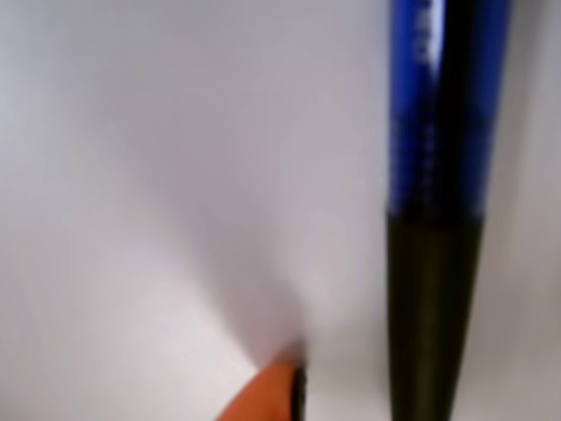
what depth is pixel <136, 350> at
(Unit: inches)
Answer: Looks like 2.6 inches.
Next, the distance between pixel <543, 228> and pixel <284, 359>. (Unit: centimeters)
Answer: It comes to 3.9 centimeters.
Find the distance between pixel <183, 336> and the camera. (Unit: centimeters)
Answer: 6.4 centimeters or so.
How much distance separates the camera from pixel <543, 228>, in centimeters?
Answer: Its depth is about 5.6 centimeters.
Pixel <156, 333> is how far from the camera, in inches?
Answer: It's roughly 2.5 inches from the lens.
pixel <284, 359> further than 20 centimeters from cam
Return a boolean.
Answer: false
